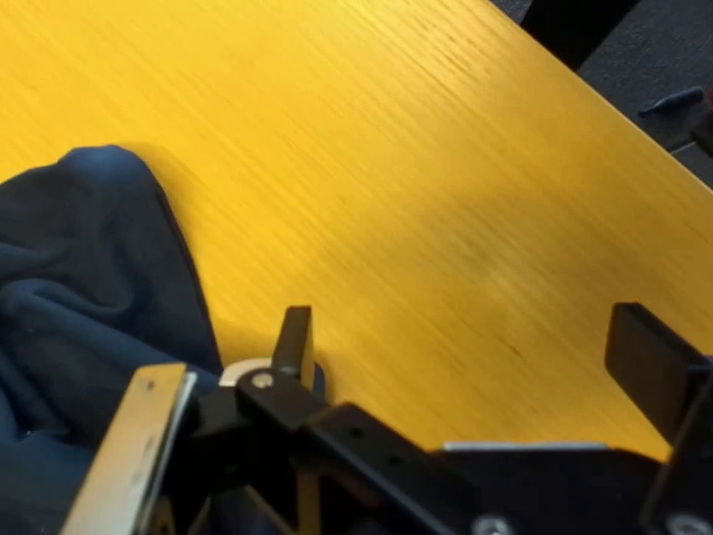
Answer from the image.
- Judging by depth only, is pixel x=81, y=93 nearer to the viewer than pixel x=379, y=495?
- Nope.
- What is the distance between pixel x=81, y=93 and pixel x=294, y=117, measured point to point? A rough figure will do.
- Approx. 4 inches.
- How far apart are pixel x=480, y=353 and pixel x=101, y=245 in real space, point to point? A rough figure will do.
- Approx. 7 inches.
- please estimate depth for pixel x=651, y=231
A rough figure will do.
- Approx. 10 inches.
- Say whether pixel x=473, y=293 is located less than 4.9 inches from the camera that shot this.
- Nope.
